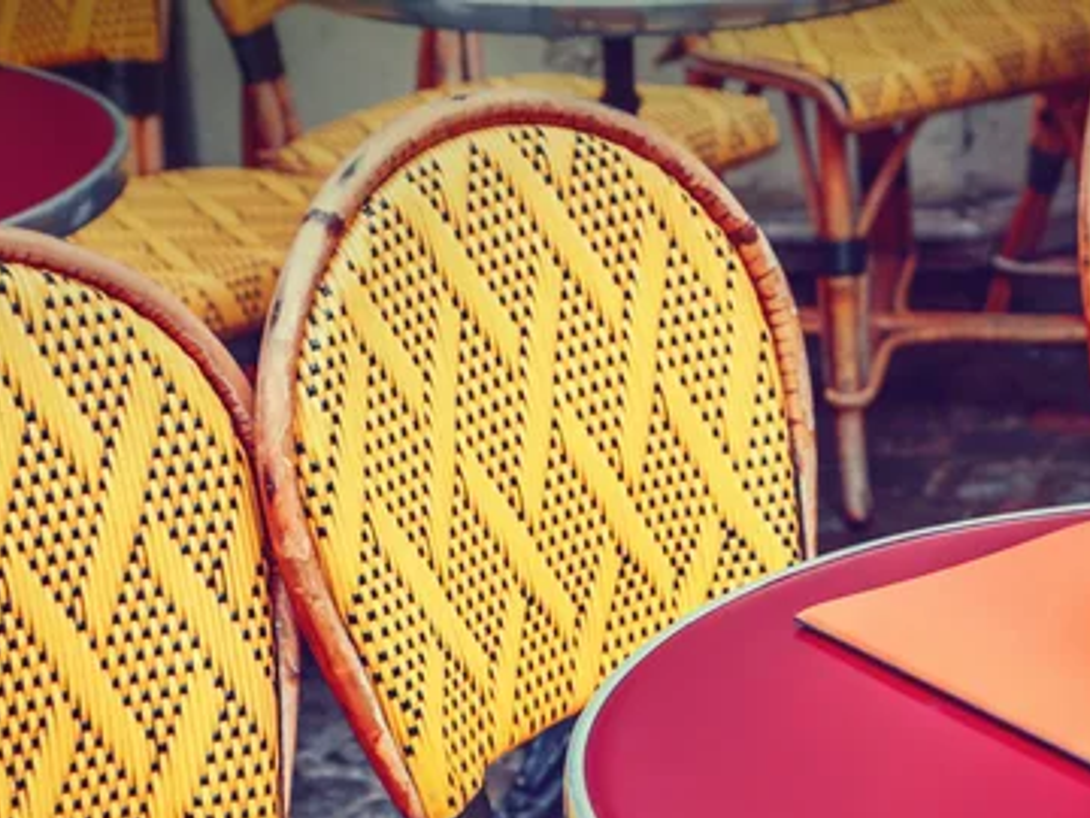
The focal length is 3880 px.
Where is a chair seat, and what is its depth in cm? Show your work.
Pixel: (664, 110)
Edge pixels: (270, 159), (773, 116)
Apparent span = √((773 - 270)² + (159 - 116)²) = 505 px
Real span ≈ 42.7 cm
Depth = focal length × real span / apparent span = 3880 × 42.7 / 505 = 328.1 cm
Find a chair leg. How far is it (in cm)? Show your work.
Pixel: (843, 313)
Edge pixels: (828, 110), (858, 522)
Apparent span = √((858 - 828)² + (522 - 110)²) = 413 px
Real span ≈ 36.0 cm
Depth = focal length × real span / apparent span = 3880 × 36.0 / 413 = 338.2 cm
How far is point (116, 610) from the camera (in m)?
2.06
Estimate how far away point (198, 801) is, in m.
2.10
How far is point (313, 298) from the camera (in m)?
2.08
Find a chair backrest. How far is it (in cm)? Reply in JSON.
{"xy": [519, 425], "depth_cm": 217.3}
